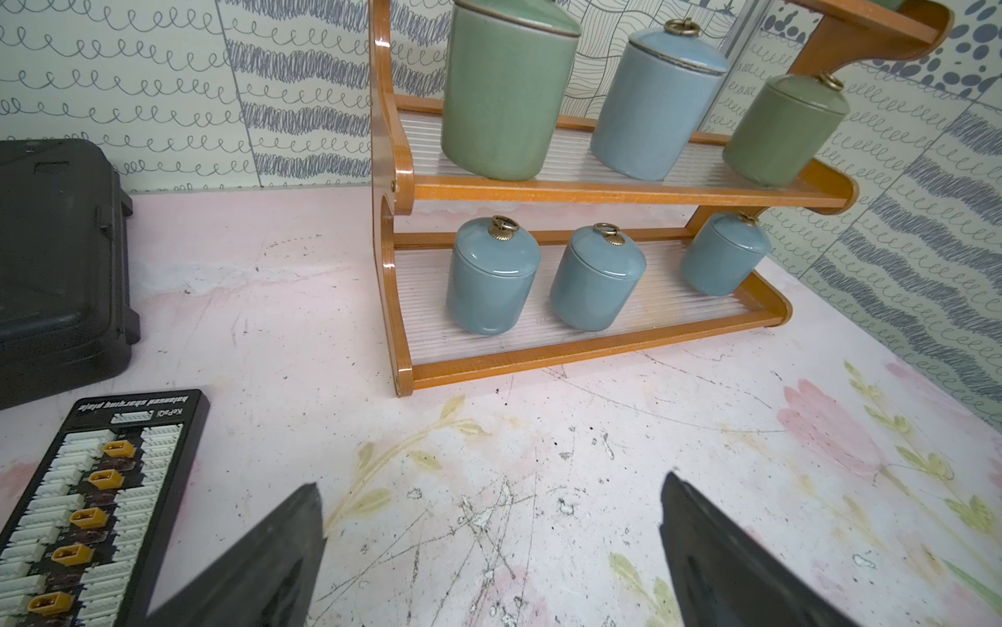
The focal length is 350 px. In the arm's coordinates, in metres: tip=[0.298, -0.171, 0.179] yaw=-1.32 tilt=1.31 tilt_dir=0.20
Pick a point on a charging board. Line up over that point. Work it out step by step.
Charging board: pixel (104, 488)
Where the gripper would land: (440, 621)
Offset right in the picture ≈ -0.197 m
Offset up in the picture ≈ 0.046 m
Picture right, in the arm's axes = (cos(yaw), sin(yaw)) = (cos(-1.32), sin(-1.32)) = (0.248, -0.969)
Picture up, in the arm's axes = (-sin(yaw), cos(yaw)) = (0.969, 0.248)
Move = offset right × picture right + offset up × picture up = -0.197 × (0.248, -0.969) + 0.046 × (0.969, 0.248) = (-0.004, 0.202) m
Target = tip + move = (0.298, -0.171) + (-0.004, 0.202) = (0.294, 0.031) m
Length of the move = √((-0.004)² + 0.202²) = 0.202 m
Lined up before the move (within 0.02 m)? 0.202 ≥ 0.02, so no
